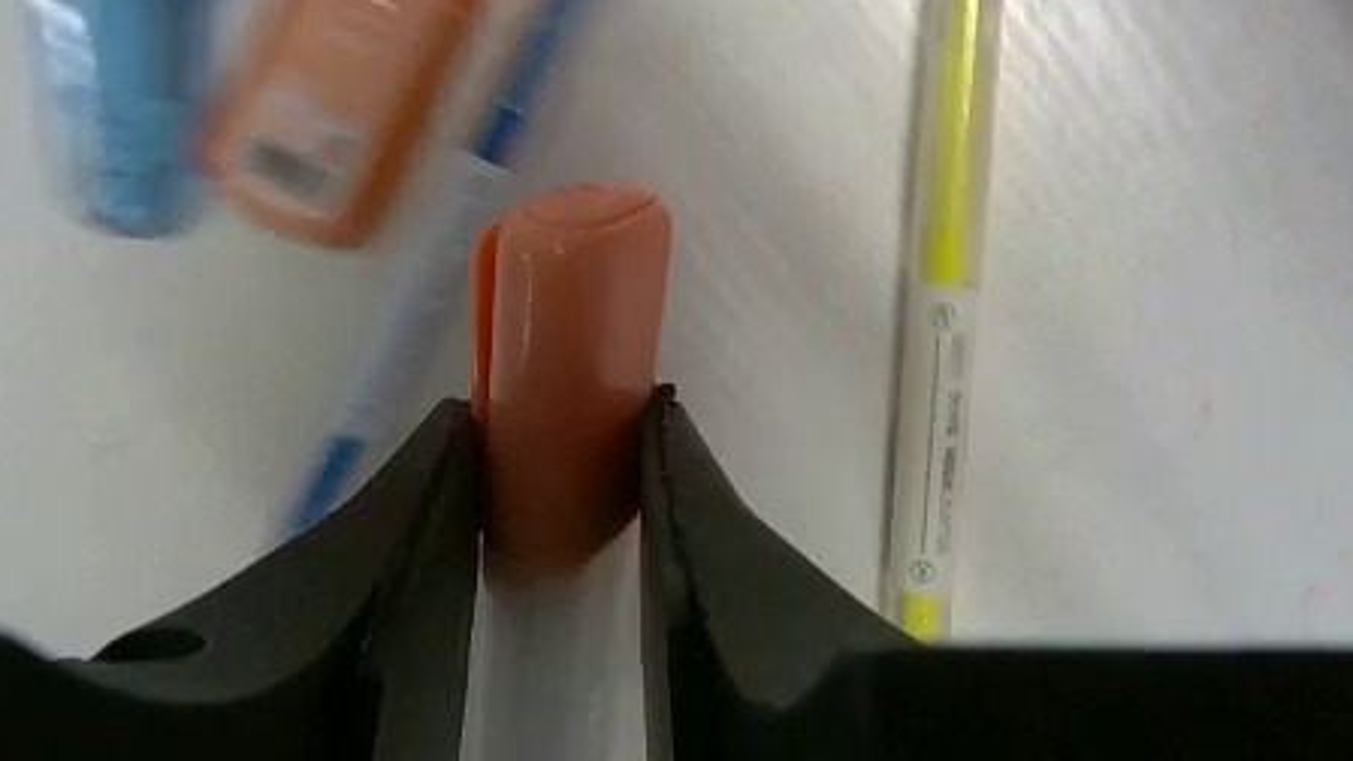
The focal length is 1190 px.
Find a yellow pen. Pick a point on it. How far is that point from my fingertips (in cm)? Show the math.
Where the fingertips would meet: pixel (563, 427), depth ≈ 14.9 cm
Yellow pen: pixel (958, 28), depth ≈ 16.2 cm
Ahead = object depth − fingertip depth = 16.2 − 14.9 = 1.3 cm
Right of the fingertips ≈ 5.3 cm
Down from the fingertips ≈ -5.3 cm
Total distance = √(ahead² + right² + down²) = √(1.3² + 5.3² + (-5.3)²) = 7.6 cm
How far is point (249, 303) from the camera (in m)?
0.185
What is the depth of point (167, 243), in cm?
18.4
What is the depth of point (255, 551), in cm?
19.7
